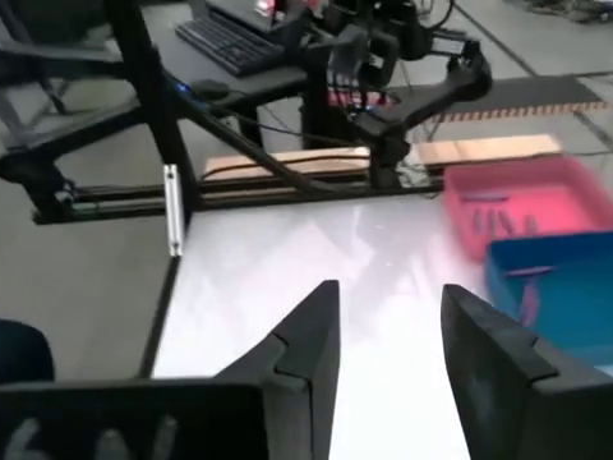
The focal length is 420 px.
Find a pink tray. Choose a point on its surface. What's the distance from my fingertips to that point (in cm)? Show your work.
Where the fingertips would meet: pixel (391, 301), depth ≈ 10.9 cm
Pink tray: pixel (543, 187), depth ≈ 79.4 cm
Ahead = object depth - fingertip depth = 79.4 - 10.9 = 68.5 cm
Right of the fingertips ≈ 35.9 cm
Down from the fingertips ≈ -10.3 cm
Distance = sqrt(ahead^2 + right^2 + down^2) = sqrt(68.5^2 + 35.9^2 + (-10.3)^2) = 78.0 cm
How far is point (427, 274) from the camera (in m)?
0.654
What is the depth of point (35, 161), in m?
0.671
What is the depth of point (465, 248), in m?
0.680
